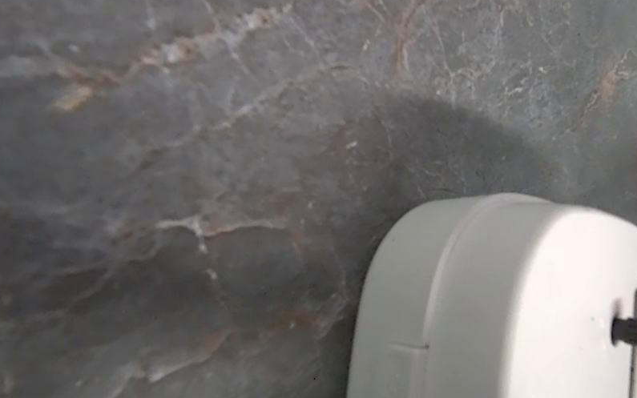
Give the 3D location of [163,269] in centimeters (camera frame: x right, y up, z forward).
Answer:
(-2.3, -1.1, 9.0)

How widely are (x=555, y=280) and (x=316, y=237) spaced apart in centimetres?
4.8

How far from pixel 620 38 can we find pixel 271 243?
187 millimetres

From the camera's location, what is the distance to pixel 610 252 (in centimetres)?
11.2

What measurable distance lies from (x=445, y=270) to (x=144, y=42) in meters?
0.064

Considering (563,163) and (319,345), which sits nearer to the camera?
(319,345)

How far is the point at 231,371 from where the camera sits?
0.097 m

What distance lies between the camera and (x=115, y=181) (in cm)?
8.6

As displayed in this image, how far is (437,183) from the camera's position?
0.433 feet

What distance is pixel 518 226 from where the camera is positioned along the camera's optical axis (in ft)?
0.328

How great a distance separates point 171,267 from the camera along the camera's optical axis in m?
0.090

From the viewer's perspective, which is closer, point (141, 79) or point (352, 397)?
point (141, 79)

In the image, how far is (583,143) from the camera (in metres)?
0.187

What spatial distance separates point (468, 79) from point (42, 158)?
0.101 meters

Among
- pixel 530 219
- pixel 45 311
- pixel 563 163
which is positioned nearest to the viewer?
pixel 45 311

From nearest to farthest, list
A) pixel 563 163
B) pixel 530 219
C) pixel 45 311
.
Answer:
1. pixel 45 311
2. pixel 530 219
3. pixel 563 163

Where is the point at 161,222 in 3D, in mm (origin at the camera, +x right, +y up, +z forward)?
(-23, -4, 90)

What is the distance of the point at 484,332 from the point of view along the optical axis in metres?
0.093

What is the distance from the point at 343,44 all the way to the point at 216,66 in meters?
0.029

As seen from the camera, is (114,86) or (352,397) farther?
(352,397)

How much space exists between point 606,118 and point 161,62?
0.585 ft

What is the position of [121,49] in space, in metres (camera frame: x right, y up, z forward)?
(-0.027, 0.020, 0.086)

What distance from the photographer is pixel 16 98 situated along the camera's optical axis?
78mm
